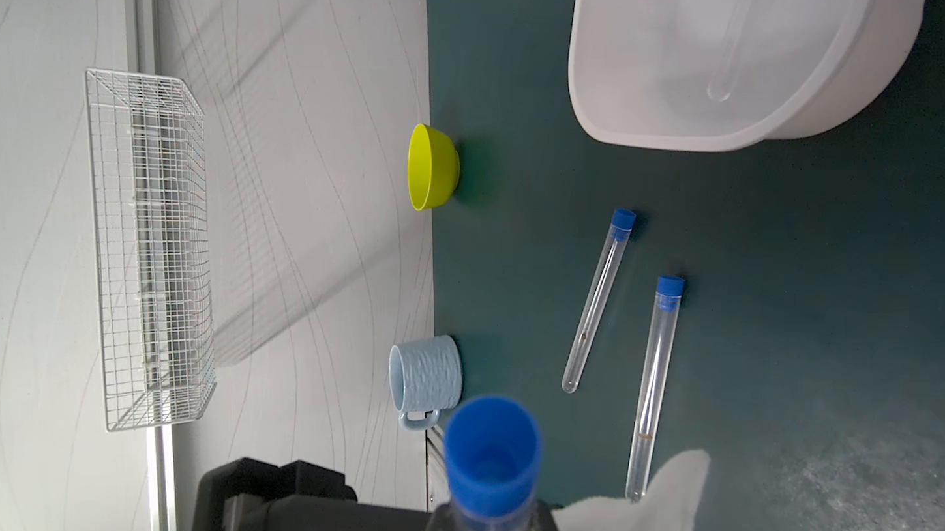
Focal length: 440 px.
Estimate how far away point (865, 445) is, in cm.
19.7
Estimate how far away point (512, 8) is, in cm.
46.7
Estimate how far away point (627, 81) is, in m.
0.278
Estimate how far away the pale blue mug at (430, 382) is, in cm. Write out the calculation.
Real span ≈ 10.7 cm
Edge pixels: (390, 390), (461, 377)
Span in pixels = √((461 − 390)² + (390 − 377)²) = 72 px
Distance = focal length × real span ÷ span in pixels = 440 × 10.7 ÷ 72 = 65.4 cm
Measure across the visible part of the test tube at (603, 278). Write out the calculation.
Real span ≈ 16.1 cm
Edge pixels: (566, 391), (626, 210)
Span in pixels = √((626 − 566)² + (391 − 210)²) = 191 px
